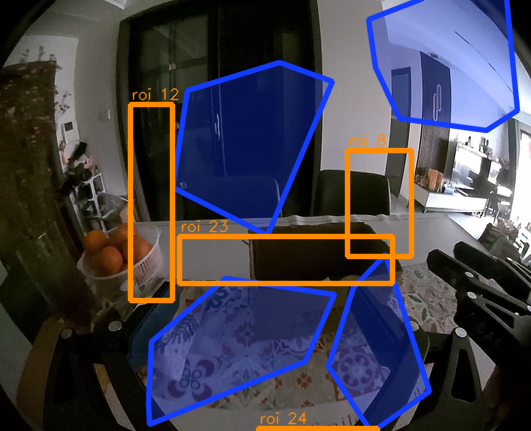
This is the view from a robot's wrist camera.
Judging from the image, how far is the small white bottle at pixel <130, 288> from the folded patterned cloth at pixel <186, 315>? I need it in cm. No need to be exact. 14 centimetres
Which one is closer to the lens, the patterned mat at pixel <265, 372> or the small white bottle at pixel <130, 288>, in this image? The patterned mat
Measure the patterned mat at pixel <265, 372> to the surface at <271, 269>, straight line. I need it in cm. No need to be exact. 21 centimetres
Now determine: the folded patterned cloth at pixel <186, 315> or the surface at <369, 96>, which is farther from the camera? The surface at <369, 96>
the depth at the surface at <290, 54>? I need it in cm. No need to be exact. 116 centimetres
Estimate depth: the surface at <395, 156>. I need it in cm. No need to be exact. 270 centimetres
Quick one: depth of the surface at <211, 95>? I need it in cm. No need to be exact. 124 centimetres
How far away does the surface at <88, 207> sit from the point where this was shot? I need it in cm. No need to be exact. 130 centimetres
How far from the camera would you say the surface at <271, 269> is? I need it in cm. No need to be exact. 42 centimetres
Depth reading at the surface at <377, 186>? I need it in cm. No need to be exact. 84 centimetres
